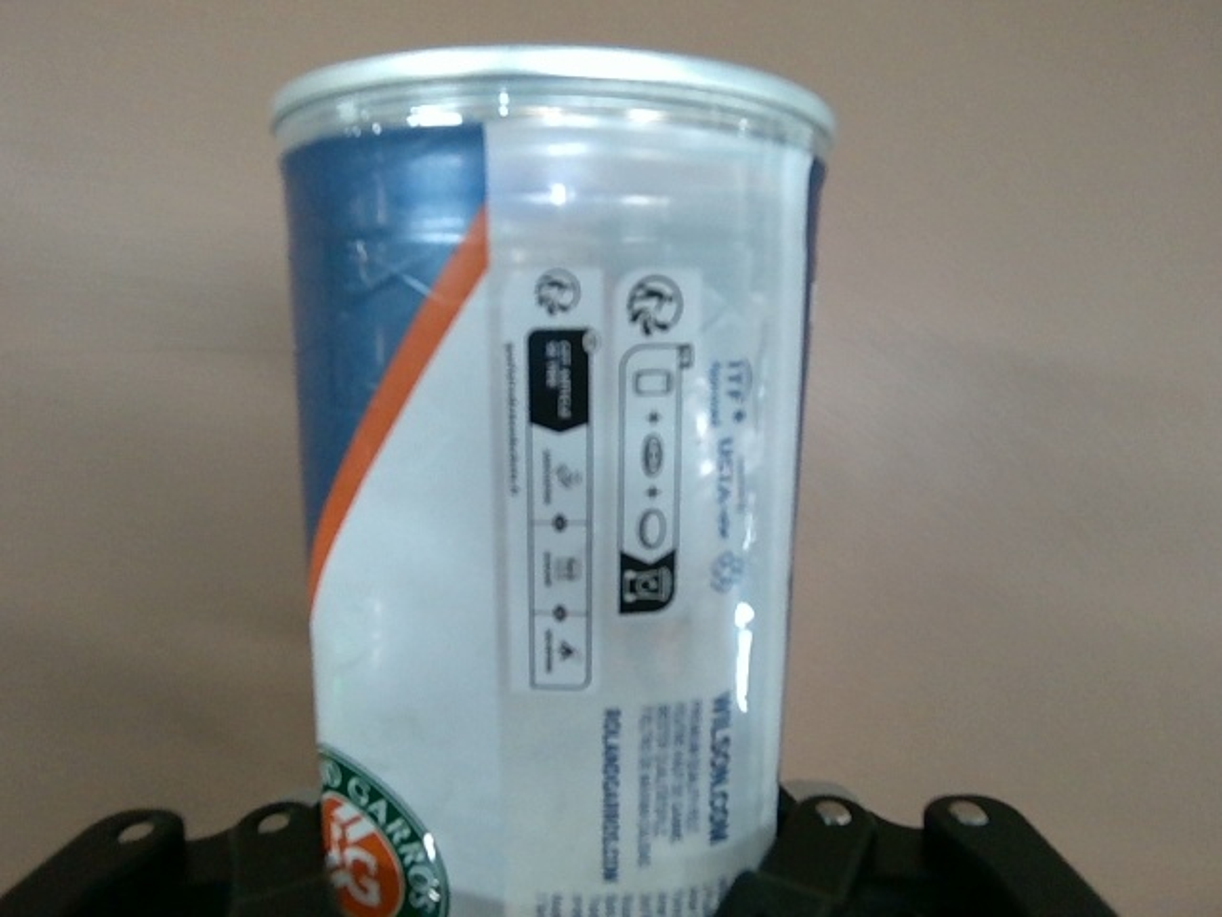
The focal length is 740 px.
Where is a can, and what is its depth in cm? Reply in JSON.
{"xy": [554, 243], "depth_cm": 7.9}
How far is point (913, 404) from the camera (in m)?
0.259
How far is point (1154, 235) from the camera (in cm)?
24.9
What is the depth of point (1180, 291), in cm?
25.1
